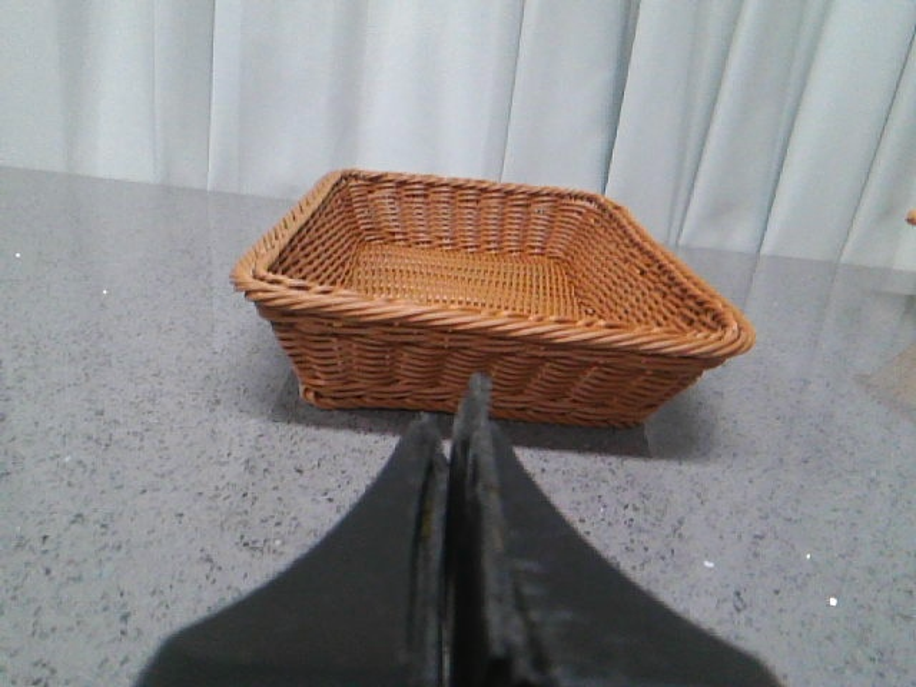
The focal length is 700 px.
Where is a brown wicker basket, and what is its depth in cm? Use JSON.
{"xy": [398, 285], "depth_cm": 50.9}
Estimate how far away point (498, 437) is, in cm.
10.3
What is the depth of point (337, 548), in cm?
7.3
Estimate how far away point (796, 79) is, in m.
0.754
